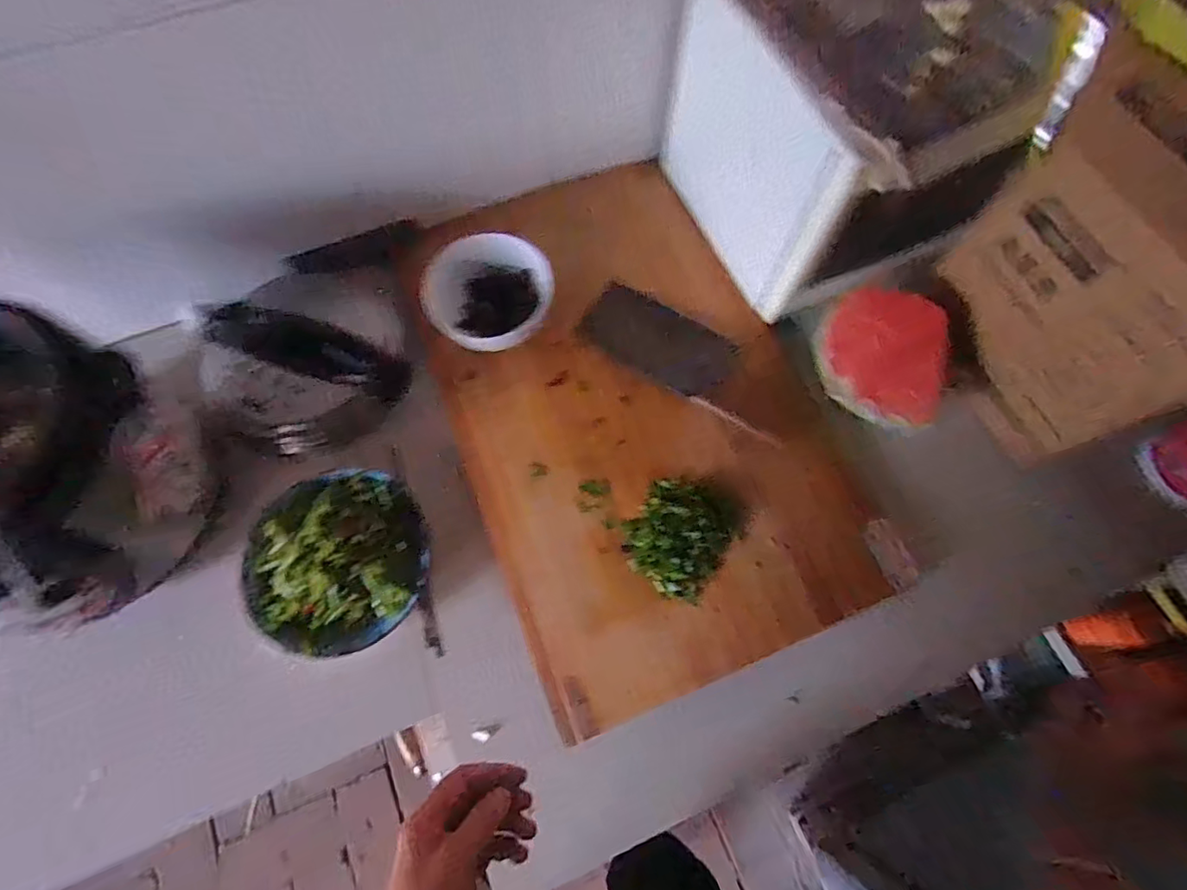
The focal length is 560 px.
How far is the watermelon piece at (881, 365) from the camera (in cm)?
64.2
